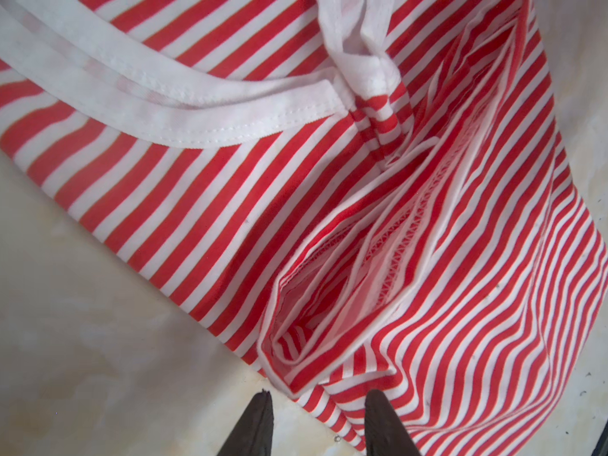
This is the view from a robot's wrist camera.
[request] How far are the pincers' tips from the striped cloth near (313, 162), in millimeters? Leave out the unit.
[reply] 91
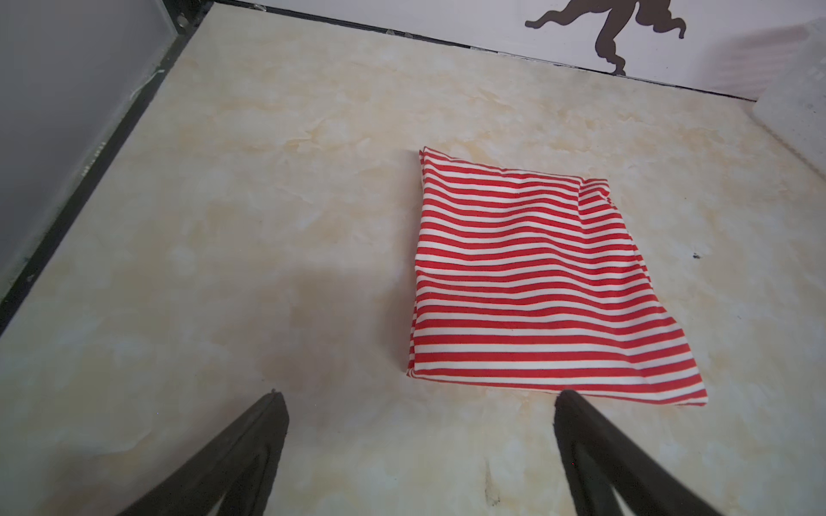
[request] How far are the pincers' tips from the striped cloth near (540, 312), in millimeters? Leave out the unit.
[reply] 153
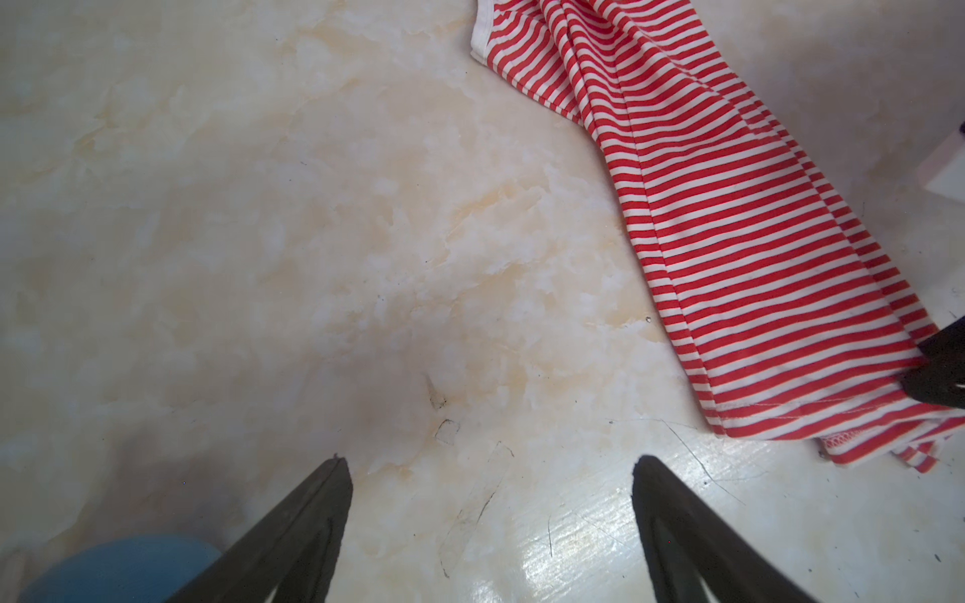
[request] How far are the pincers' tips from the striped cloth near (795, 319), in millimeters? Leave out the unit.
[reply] 227
